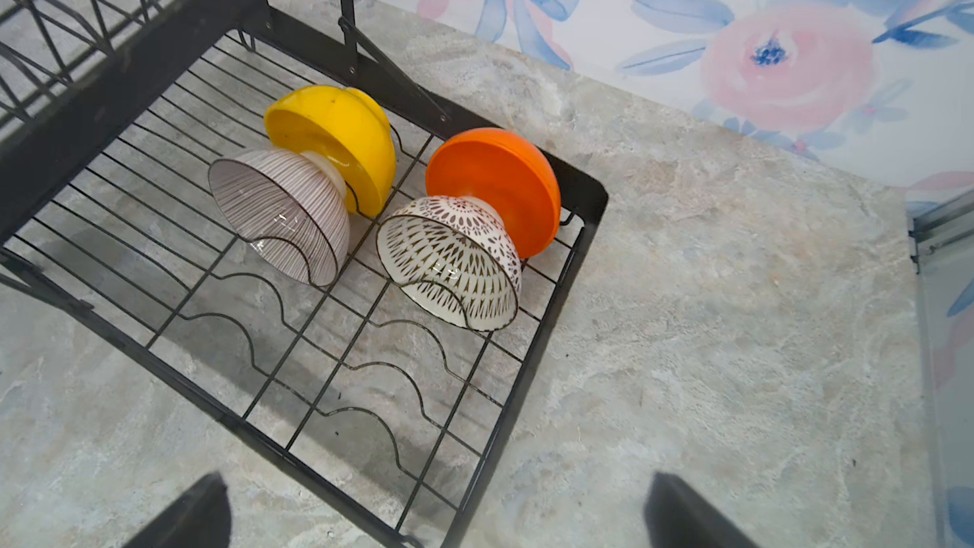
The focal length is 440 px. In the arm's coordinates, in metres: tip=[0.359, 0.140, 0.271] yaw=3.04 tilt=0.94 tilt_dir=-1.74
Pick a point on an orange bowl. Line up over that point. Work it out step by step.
Orange bowl: at (498, 178)
Going straight down, the gripper lands at: (405, 488)
Offset right in the picture ≈ 0.062 m
Offset up in the picture ≈ 0.196 m
Picture right, in the arm's axes = (cos(yaw), sin(yaw)) = (cos(3.04), sin(3.04)) = (-0.995, 0.101)
Picture up, in the arm's axes = (-sin(yaw), cos(yaw)) = (-0.101, -0.995)
Move = offset right · picture right + offset up · picture up = 0.062 · (-0.995, 0.101) + 0.196 · (-0.101, -0.995) = (-0.081, -0.189) m
Goal = tip + move = (0.359, 0.140) + (-0.081, -0.189) = (0.278, -0.049) m
Distance to move = √((-0.081)² + (-0.189)²) = 0.206 m
Lined up already (within 0.02 m)? 0.206 ≥ 0.02, so no
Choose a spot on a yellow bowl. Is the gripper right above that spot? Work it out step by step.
Yellow bowl: at (337, 137)
Going straight down, the gripper lands at: (405, 488)
Offset right in the picture ≈ -0.056 m
Offset up in the picture ≈ 0.203 m
Picture right, in the arm's axes = (cos(yaw), sin(yaw)) = (cos(3.04), sin(3.04)) = (-0.995, 0.101)
Picture up, in the arm's axes = (-sin(yaw), cos(yaw)) = (-0.101, -0.995)
Move = offset right · picture right + offset up · picture up = -0.056 · (-0.995, 0.101) + 0.203 · (-0.101, -0.995) = (0.035, -0.208) m
Goal = tip + move = (0.359, 0.140) + (0.035, -0.208) = (0.394, -0.068) m
Distance to move = √(0.035² + (-0.208)²) = 0.211 m
Lined up (within 0.02 m)? 0.211 ≥ 0.02, so no
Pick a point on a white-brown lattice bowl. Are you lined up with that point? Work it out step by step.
White-brown lattice bowl: at (447, 261)
Going straight down, the gripper lands at: (405, 488)
Offset right in the picture ≈ 0.029 m
Offset up in the picture ≈ 0.158 m
Picture right, in the arm's axes = (cos(yaw), sin(yaw)) = (cos(3.04), sin(3.04)) = (-0.995, 0.101)
Picture up, in the arm's axes = (-sin(yaw), cos(yaw)) = (-0.101, -0.995)
Move = offset right · picture right + offset up · picture up = 0.029 · (-0.995, 0.101) + 0.158 · (-0.101, -0.995) = (-0.045, -0.154) m
Goal = tip + move = (0.359, 0.140) + (-0.045, -0.154) = (0.314, -0.014) m
Distance to move = √((-0.045)² + (-0.154)²) = 0.160 m
Lined up (within 0.02 m)? 0.160 ≥ 0.02, so no
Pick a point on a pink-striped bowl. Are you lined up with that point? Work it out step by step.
Pink-striped bowl: at (280, 213)
Going straight down, the gripper lands at: (405, 488)
Offset right in the picture ≈ -0.111 m
Offset up in the picture ≈ 0.194 m
Picture right, in the arm's axes = (cos(yaw), sin(yaw)) = (cos(3.04), sin(3.04)) = (-0.995, 0.101)
Picture up, in the arm's axes = (-sin(yaw), cos(yaw)) = (-0.101, -0.995)
Move = offset right · picture right + offset up · picture up = -0.111 · (-0.995, 0.101) + 0.194 · (-0.101, -0.995) = (0.091, -0.204) m
Goal = tip + move = (0.359, 0.140) + (0.091, -0.204) = (0.450, -0.064) m
Distance to move = √(0.091² + (-0.204)²) = 0.223 m
Lined up (within 0.02 m)? 0.223 ≥ 0.02, so no
